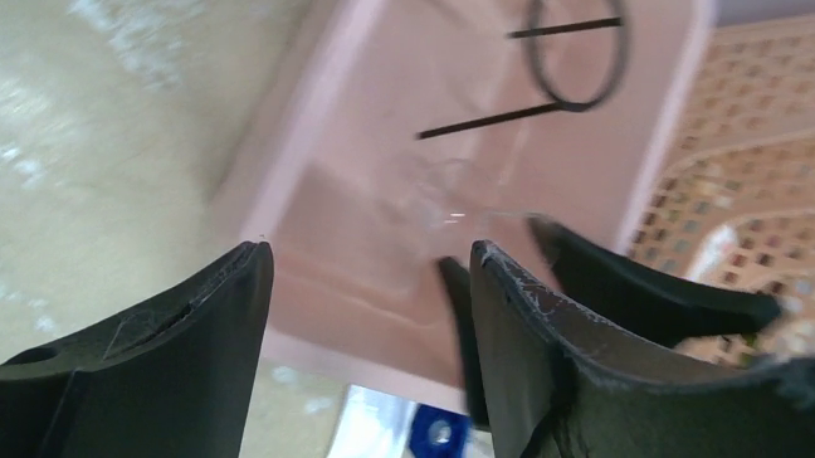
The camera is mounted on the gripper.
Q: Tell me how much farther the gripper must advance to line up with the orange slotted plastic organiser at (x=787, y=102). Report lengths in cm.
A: 20.2 cm
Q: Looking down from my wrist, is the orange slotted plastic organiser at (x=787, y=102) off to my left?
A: nope
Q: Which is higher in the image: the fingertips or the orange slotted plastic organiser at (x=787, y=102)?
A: the orange slotted plastic organiser at (x=787, y=102)
